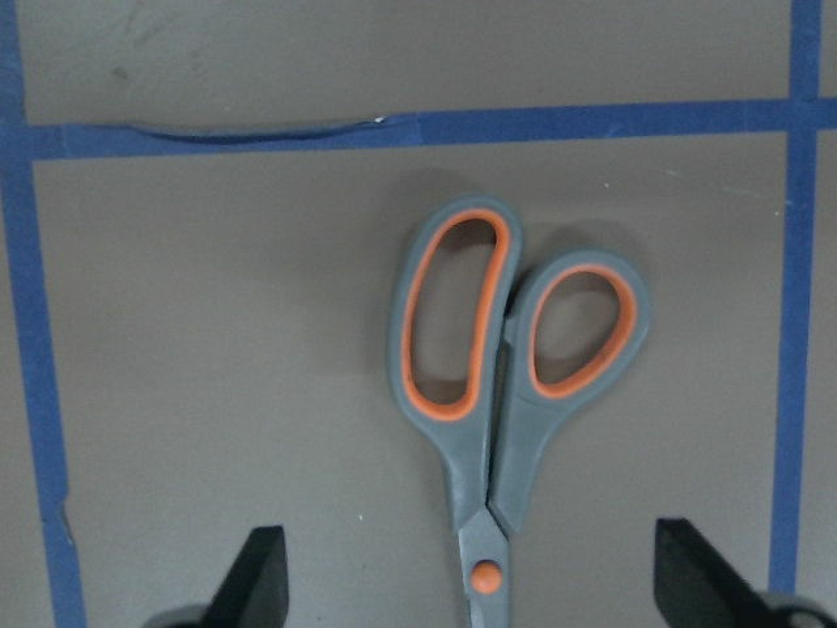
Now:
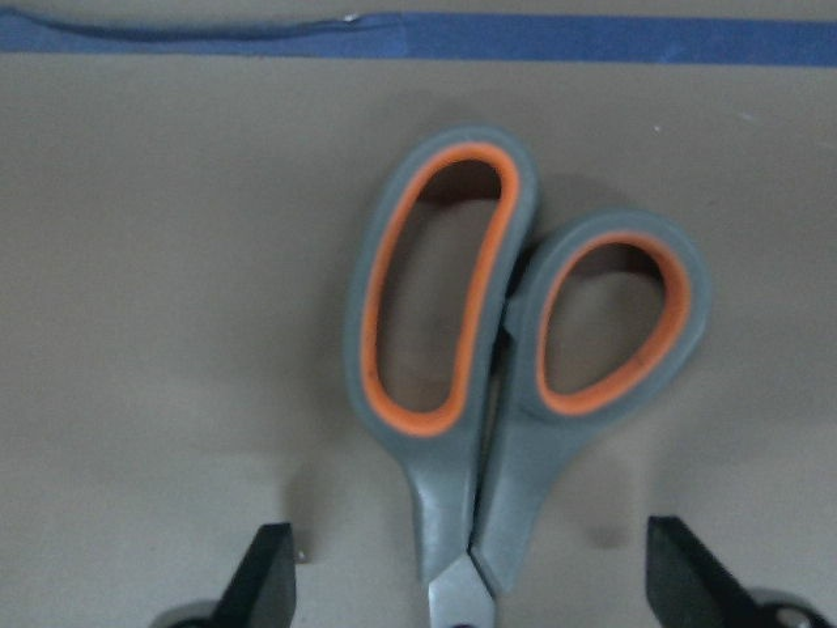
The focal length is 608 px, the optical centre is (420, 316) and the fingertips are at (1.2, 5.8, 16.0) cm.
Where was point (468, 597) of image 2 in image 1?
[488, 539]
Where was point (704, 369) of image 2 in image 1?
[650, 358]
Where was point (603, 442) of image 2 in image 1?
[581, 416]
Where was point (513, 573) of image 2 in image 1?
[520, 517]
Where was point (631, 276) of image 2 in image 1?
[594, 294]
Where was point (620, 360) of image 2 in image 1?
[590, 355]
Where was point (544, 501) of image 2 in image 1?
[540, 462]
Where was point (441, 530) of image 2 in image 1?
[465, 489]
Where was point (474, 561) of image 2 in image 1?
[490, 511]
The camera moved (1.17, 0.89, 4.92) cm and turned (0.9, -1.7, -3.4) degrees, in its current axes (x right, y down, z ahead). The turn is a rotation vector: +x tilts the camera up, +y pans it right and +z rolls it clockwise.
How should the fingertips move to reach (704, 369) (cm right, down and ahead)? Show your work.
In image 1: (650, 358)
Lens distortion: small
Without the rotation = (650, 358) rotated by (-0.9, 1.7, 3.4) degrees = (668, 382)
Parallax in x = 668 - 704 = -36 px
Pixels from centre = 668 - 420 = 248 px
Depth = (focal length * move right - pixels from centre * move ahead) / parallax = (608 * 1.17 - 248 * 4.92) / (-36) = (711.36 - 1220.16) / (-36) = -508.8 / (-36) = 14.1 cm
Right of the camera = (x - centre x) * depth / focal length = (704 - 420) * 14.1 / 608 = 6.6 cm
Down from the camera = (y - centre y) * depth / focal length = (369 - 316) * 14.1 / 608 = 1.2 cm
Offset = (right, down, depth) - fingertips = (6.6, 1.2, 14.1) - (1.2, 5.8, 16.0) = (5.4, -4.6, -1.9) cm
Between the fingers? no
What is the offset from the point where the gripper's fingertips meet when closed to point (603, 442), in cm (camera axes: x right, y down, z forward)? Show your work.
In image 1: (581, 416)
Lens distortion: small
Without the rotation = (581, 416) rotated by (-0.9, 1.7, 3.4) degrees = (594, 437)
Parallax in x = 594 - 603 = -9 px, too small to triangulate
Estimated depth: about 14.7 cm
Right of the camera = (x - centre x) * depth / focal length = (603 - 420) * 14.7 / 608 = 4.4 cm
Down from the camera = (y - centre y) * depth / focal length = (442 - 316) * 14.7 / 608 = 3.0 cm
Offset = (right, down, depth) - fingertips = (4.4, 3.0, 14.7) - (1.2, 5.8, 16.0) = (3.2, -2.8, -1.3) cm
Between the fingers? no
